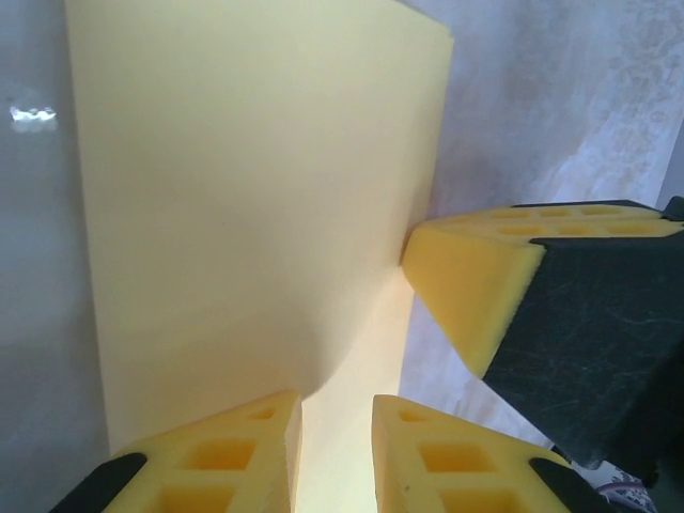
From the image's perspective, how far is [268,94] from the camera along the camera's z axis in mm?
77

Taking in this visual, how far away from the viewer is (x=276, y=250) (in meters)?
0.089

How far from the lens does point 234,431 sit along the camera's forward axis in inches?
2.82

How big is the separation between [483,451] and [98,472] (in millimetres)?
59

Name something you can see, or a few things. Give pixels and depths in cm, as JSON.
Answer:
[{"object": "sheet", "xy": [257, 192], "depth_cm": 8.1}]

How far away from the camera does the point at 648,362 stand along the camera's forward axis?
78mm

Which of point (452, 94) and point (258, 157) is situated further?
point (452, 94)

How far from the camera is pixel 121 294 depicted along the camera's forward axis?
0.068 m

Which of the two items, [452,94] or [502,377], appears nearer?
[502,377]

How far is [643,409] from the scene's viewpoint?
8.2 centimetres

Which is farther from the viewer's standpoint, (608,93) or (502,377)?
(608,93)

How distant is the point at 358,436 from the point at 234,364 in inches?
2.54

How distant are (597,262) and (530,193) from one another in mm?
112

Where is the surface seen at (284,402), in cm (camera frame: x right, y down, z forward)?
(-1.0, 2.8, 8.3)

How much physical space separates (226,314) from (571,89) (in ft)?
0.577

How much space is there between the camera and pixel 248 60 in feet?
0.235

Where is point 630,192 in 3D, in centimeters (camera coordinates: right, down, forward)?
(22.6, -5.1, 31.8)

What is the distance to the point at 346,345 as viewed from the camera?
0.117 meters
